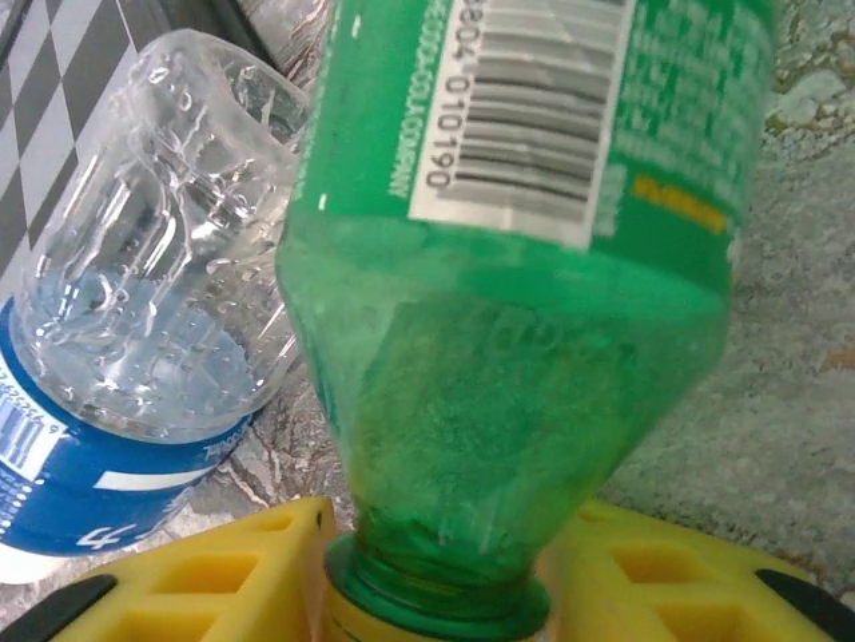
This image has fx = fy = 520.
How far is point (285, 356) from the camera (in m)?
0.13
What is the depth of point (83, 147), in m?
0.16
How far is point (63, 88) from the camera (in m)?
0.18
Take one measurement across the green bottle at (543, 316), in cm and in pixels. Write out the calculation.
True size: about 5.8 cm
Opposite edges: (276, 269), (722, 348)
Size in the image = sqrt((722 - 276)^2 + (348 - 269)^2) = 453 px
